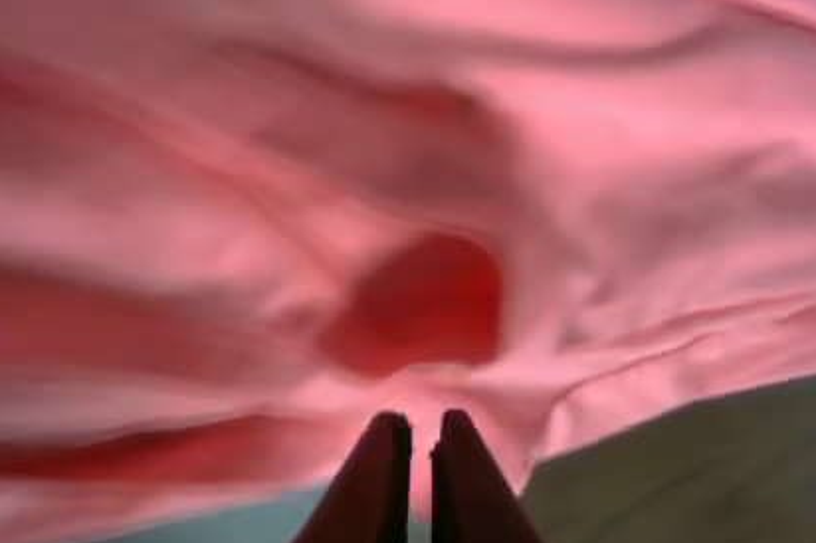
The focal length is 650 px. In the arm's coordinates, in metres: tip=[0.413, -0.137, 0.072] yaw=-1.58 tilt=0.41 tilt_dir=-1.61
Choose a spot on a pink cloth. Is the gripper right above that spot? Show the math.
Pink cloth: at (286, 145)
Where the gripper would land: (284, 221)
Offset right in the image ~ 0.002 m
Offset up in the image ~ 0.019 m
Image right, in the arm's axes = (cos(yaw), sin(yaw)) = (cos(-1.58), sin(-1.58)) = (-0.009, -1.000)
Image up, in the arm's axes = (-sin(yaw), cos(yaw)) = (1.000, -0.009)
Move = offset right * image right + offset up * image up = 0.002 * (-0.009, -1.000) + 0.019 * (1.000, -0.009) = (0.019, -0.002) m
New position = tip + move = (0.413, -0.137) + (0.019, -0.002) = (0.432, -0.139) m
Distance to move = sqrt(0.019**2 + (-0.002)**2) = 0.019 m
Lined up (within 0.02 m)? 0.019 < 0.02, so yes
